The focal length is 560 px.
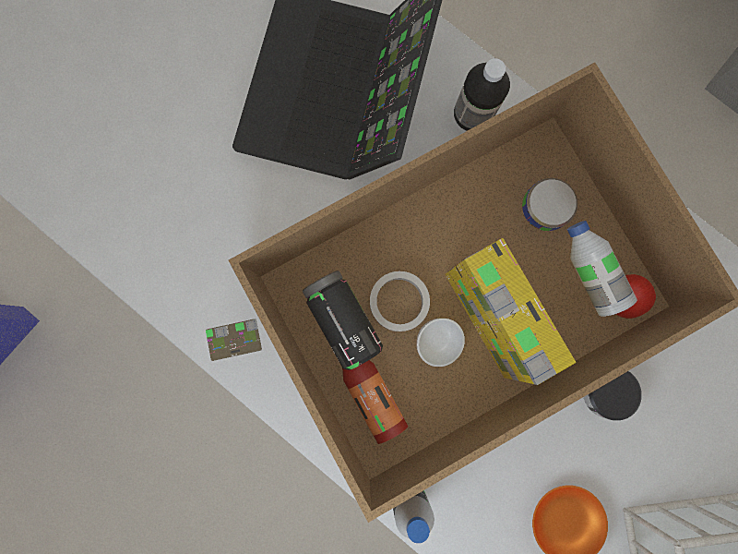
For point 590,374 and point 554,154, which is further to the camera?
point 554,154

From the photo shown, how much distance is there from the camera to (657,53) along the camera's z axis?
1864 mm

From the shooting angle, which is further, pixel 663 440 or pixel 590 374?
pixel 663 440

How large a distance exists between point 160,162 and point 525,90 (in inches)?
25.53

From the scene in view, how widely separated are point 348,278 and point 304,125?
0.274 m

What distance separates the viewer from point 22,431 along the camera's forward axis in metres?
1.704

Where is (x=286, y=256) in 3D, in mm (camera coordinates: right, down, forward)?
(-132, -33, 896)

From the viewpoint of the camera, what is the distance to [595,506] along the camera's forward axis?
2.925ft

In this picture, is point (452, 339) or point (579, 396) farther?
point (452, 339)

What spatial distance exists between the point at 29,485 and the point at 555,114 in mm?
1777

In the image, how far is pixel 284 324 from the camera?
90.9 cm

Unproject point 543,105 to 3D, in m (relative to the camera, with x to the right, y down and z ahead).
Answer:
(0.267, -0.261, 0.852)

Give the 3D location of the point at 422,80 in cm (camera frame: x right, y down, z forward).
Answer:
(9.5, -34.6, 98.5)

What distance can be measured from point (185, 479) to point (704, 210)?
1841mm

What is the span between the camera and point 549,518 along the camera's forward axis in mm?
900

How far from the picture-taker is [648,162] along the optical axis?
31.38 inches

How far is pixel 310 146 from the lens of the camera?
0.957 m

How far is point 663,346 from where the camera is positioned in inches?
30.22

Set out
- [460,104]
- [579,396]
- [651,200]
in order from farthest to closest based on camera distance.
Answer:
1. [460,104]
2. [651,200]
3. [579,396]

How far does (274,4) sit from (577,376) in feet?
2.640

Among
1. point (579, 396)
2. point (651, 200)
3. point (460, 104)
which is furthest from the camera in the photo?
point (460, 104)

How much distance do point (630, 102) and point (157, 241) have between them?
1600 mm

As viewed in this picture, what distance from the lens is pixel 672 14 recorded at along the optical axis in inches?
74.03
